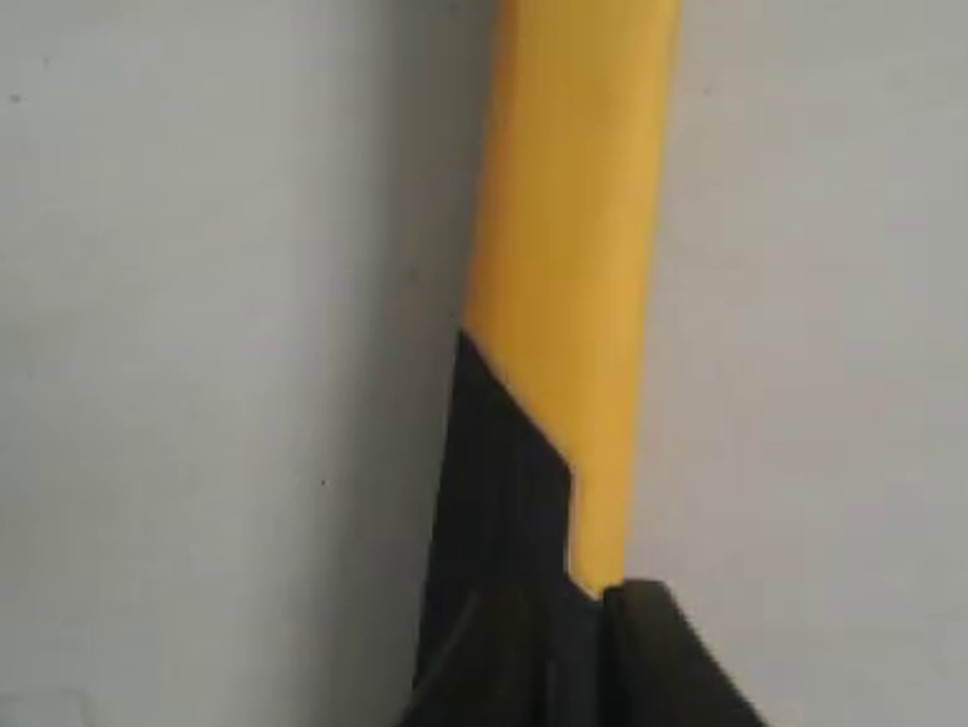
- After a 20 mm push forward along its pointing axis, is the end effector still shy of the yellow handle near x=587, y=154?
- Yes
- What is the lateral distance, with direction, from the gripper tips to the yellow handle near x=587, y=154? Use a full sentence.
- The left/right displacement of the yellow handle near x=587, y=154 relative to the tool tip is 3 mm to the right.
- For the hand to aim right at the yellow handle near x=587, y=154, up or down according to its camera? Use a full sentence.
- The gripper, to aim squarely at the yellow handle near x=587, y=154, must move in the image up.
